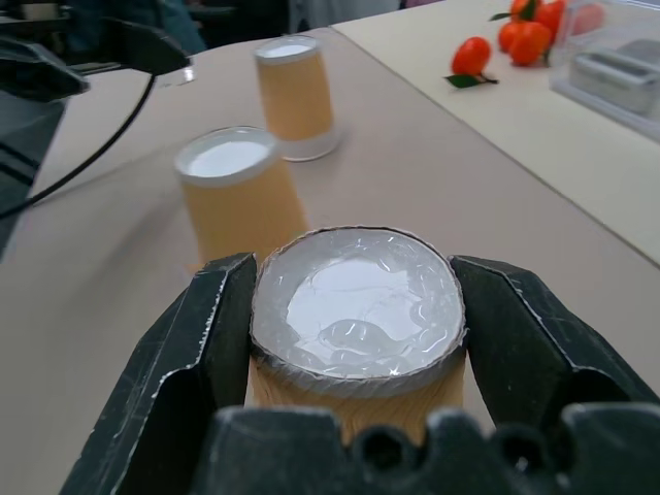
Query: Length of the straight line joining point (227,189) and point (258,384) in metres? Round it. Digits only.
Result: 0.12
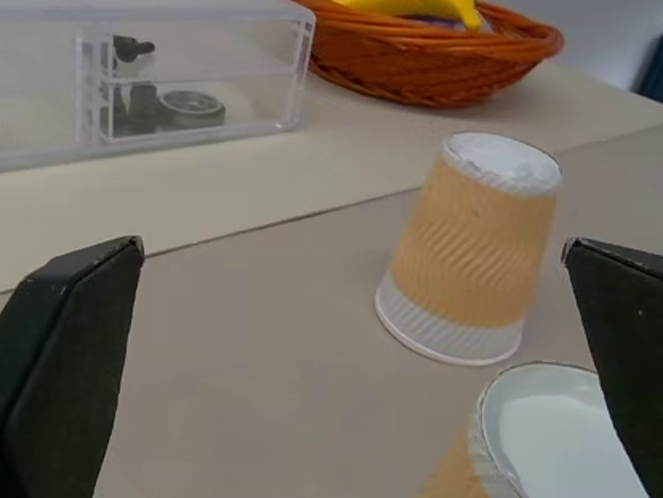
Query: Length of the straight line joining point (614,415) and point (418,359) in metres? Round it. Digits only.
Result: 0.19
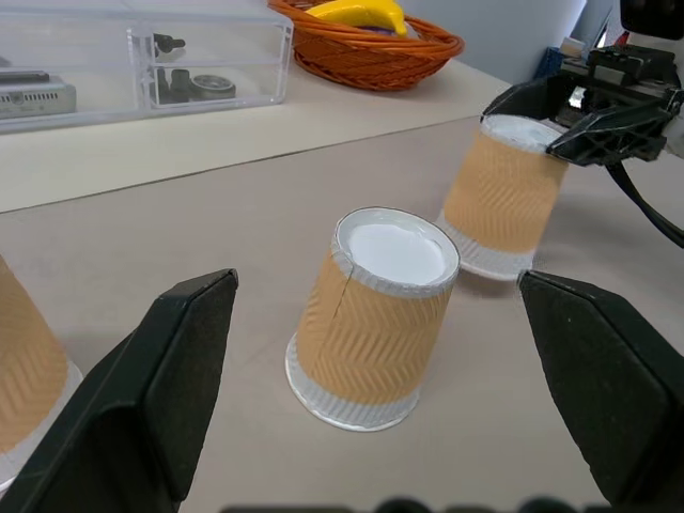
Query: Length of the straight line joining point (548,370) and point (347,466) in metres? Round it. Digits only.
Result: 0.12
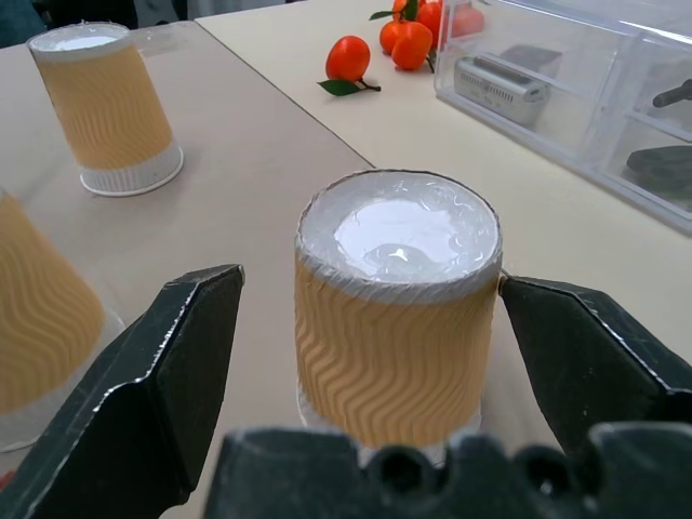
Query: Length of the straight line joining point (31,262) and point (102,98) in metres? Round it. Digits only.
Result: 0.13
